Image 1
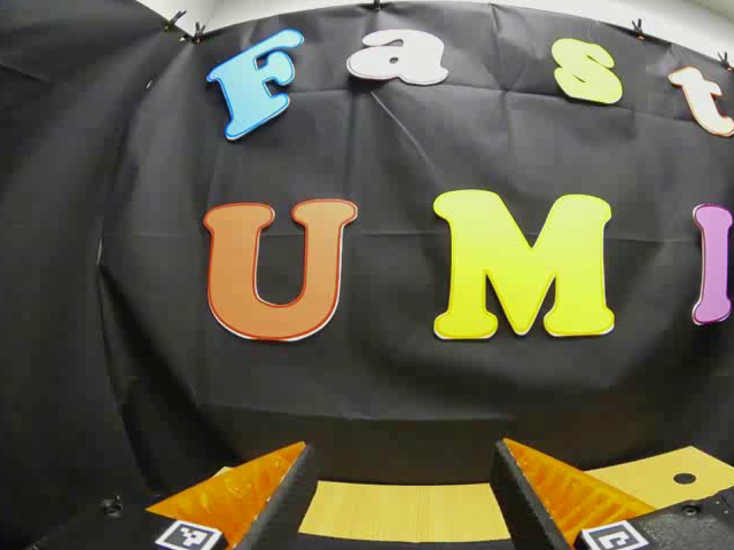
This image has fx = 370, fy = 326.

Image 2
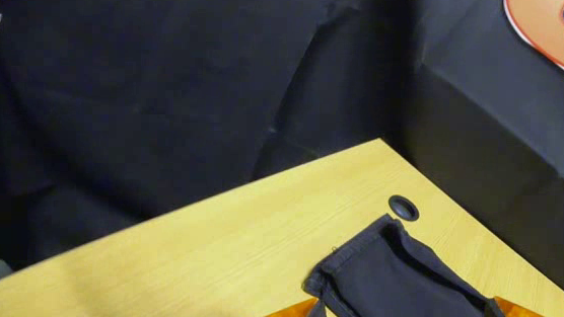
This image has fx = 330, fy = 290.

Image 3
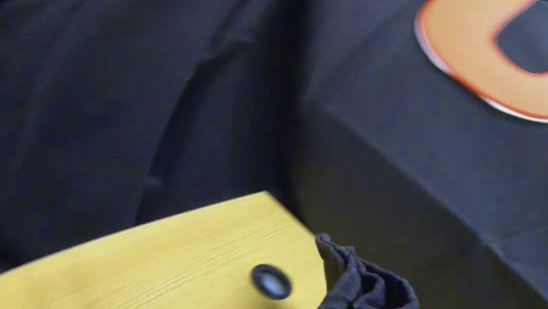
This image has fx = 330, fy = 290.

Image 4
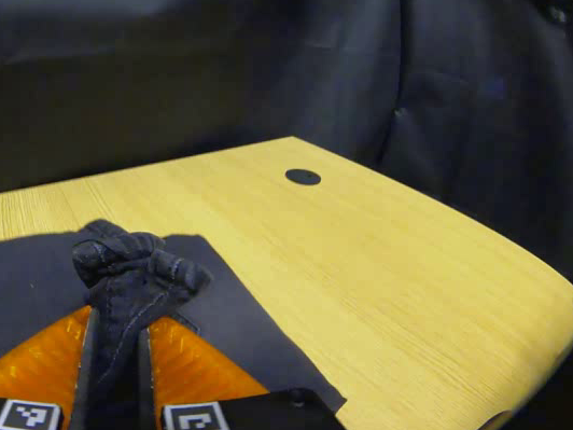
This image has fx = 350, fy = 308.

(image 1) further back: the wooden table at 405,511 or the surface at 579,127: surface at 579,127
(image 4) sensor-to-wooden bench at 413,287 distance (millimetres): 349
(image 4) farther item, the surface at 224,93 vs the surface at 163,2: surface at 224,93
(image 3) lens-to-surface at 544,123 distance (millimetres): 309
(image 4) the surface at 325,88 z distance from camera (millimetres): 671
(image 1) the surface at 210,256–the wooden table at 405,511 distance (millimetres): 634
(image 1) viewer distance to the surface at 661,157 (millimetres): 546
